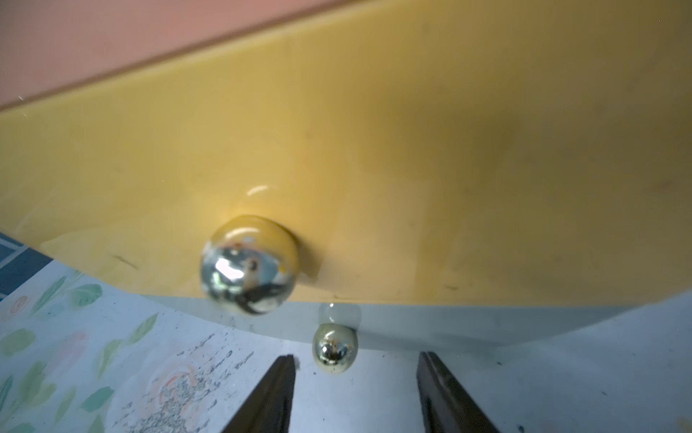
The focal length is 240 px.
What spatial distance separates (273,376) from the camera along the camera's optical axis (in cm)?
7.7

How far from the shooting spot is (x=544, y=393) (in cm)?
13.8

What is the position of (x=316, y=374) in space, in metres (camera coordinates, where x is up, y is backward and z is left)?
(-0.099, -0.172, 0.023)

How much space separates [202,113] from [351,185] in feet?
0.095

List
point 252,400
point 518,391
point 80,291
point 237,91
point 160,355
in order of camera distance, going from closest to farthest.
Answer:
point 237,91, point 252,400, point 518,391, point 160,355, point 80,291

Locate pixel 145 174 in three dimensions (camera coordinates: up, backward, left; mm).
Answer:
(10, -51, 43)

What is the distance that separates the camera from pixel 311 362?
178 millimetres

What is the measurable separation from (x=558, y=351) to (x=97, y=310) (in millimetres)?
416

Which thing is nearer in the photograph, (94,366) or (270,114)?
(270,114)

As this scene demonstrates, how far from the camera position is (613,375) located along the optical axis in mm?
135

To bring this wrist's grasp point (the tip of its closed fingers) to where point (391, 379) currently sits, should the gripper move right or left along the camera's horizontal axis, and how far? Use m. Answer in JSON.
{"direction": "right", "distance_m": 0.027}

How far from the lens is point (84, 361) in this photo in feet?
0.750

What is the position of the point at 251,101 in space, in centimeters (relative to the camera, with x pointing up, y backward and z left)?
(1.9, -4.1, 1.7)

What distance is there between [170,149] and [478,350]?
185 mm

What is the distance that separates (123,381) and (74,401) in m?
0.046

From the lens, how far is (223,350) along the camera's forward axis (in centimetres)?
20.0

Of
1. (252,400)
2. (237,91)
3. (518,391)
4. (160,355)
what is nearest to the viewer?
(237,91)

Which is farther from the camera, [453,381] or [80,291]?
[80,291]

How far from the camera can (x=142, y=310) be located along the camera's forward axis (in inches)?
9.73

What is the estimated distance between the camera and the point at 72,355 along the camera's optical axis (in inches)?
9.27

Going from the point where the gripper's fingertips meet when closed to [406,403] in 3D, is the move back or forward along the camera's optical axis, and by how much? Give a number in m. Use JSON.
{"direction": "forward", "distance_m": 0.055}

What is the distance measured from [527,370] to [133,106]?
0.205 m

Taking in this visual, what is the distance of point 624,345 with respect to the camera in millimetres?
142

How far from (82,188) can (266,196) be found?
45mm

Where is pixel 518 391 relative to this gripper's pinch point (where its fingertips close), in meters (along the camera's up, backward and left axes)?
(-0.040, -0.046, -0.097)

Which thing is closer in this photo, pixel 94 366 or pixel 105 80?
pixel 105 80

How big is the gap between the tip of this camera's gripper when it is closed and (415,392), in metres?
0.084
